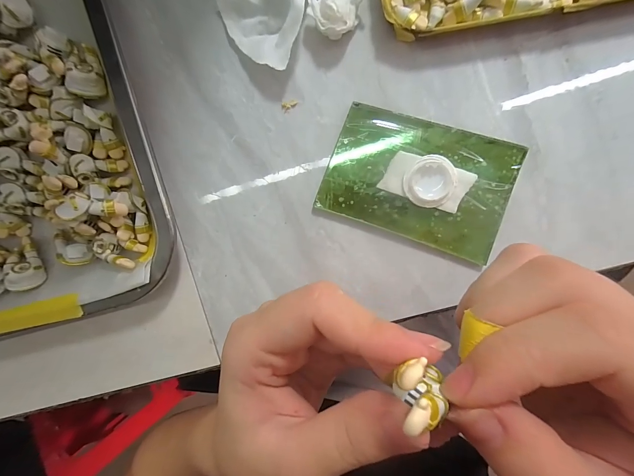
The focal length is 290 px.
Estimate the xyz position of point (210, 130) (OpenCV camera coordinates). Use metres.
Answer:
(-0.065, -0.066, 0.180)

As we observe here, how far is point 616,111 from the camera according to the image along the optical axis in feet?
0.526

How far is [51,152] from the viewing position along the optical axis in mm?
165

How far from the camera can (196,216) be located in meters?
0.186

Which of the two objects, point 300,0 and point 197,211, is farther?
point 197,211

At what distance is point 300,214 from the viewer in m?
0.181

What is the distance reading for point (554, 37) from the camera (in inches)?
6.27

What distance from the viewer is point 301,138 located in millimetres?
177

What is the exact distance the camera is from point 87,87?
0.562ft

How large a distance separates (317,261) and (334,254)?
0.036ft

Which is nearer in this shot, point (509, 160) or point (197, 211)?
point (509, 160)

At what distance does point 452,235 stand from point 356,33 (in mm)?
129

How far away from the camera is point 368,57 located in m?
0.170

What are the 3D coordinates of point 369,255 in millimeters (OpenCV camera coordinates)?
(32, 11, 179)

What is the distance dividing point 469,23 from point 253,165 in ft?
0.466

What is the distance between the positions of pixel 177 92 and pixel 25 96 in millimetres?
87

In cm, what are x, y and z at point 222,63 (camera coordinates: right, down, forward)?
(-5.8, -10.6, 17.8)

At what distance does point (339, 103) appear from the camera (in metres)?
0.173

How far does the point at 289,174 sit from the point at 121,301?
4.88 inches

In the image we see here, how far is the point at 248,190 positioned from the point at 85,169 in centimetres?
9.4
